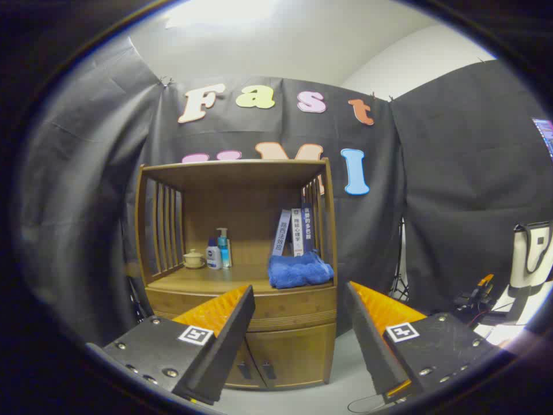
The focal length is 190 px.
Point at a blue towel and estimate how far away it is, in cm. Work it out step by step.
Location: (295, 271)
Edges: (268, 273), (331, 267)
Apparent span = √((331 − 268)² + (273 − 267)²) = 63 px
Actual span ≈ 16.3 cm
Distance from the camera = focal length × actual span ÷ apparent span = 190 × 16.3 ÷ 63 = 49.2 cm
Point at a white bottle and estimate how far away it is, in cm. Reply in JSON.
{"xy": [213, 257], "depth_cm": 64.1}
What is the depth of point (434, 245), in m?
0.876
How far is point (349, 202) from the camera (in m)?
1.002
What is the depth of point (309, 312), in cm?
44.9
